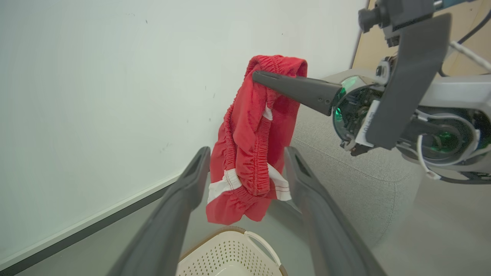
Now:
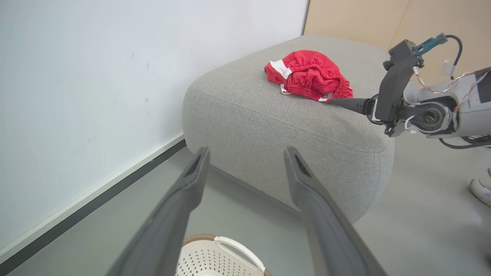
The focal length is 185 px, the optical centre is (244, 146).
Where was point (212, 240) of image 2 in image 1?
[243, 233]
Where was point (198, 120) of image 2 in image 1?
hidden
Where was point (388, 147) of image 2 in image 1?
[406, 179]
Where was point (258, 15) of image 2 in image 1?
[306, 53]
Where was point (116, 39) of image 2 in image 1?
[195, 77]
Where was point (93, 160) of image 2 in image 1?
[165, 160]
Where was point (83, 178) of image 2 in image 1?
[156, 172]
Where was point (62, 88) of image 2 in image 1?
[157, 108]
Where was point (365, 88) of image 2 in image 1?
hidden
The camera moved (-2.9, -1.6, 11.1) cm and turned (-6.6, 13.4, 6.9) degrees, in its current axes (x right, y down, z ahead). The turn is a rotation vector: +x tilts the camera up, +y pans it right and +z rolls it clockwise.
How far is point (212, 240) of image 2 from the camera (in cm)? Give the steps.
In image 1: (243, 233)
Lens distortion: small
Corrected for the turn = (243, 233) rotated by (6.6, -13.4, -6.9) degrees = (209, 212)
Disparity in y = 212 - 240 = -28 px
Pixels from centre = 212 - 146 = 66 px
Depth = (focal length × move down - pixels from centre × move ahead) / disparity = (185 × (-1.6) - 66 × 11.1) / (-28) = (-296 - 732.6) / (-28) = -1028.6 / (-28) = 36.7 cm
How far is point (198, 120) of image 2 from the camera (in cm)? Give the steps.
In image 1: hidden, so can't triangulate
Estimated depth ≈ 49.9 cm
